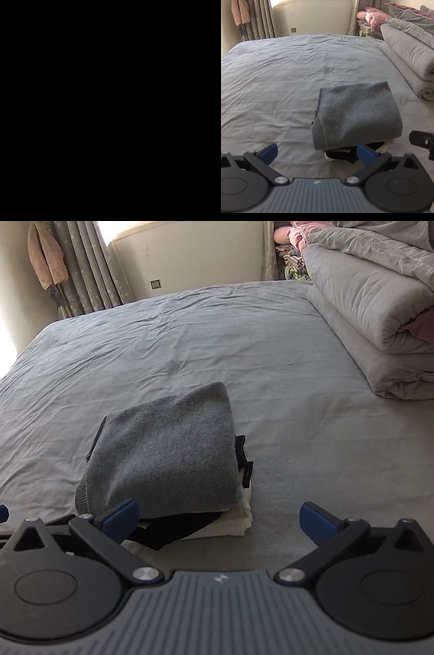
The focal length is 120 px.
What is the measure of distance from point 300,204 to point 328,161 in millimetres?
274

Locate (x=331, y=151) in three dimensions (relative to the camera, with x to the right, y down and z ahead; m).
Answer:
(0.009, 0.097, 0.256)

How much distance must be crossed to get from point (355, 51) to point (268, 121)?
701 millimetres

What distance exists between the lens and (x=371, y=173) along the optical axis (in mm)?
65

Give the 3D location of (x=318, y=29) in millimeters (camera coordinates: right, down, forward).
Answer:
(-121, -1355, 1833)

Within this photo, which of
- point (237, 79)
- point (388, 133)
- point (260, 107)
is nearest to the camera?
point (388, 133)

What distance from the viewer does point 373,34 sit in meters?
1.30

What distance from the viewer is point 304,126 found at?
1.193 ft

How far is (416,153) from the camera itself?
30.4cm

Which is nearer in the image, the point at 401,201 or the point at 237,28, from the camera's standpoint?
the point at 401,201

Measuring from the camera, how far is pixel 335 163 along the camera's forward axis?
29.3 centimetres

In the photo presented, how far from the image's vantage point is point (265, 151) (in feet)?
0.33

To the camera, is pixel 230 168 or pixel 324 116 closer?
pixel 230 168

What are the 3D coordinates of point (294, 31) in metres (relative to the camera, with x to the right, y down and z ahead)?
(-0.552, -1.361, 1.837)

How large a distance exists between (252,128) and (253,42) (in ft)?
3.71

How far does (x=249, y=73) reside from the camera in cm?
57.4

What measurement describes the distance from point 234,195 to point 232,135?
0.40 meters

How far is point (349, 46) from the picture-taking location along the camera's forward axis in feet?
2.74

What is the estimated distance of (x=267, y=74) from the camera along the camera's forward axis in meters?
0.56

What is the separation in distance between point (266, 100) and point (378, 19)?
1.50 meters

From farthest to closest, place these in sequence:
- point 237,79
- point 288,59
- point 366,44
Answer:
point 366,44 > point 288,59 > point 237,79

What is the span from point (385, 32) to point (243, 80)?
3.196 ft

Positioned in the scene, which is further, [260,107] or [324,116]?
[260,107]
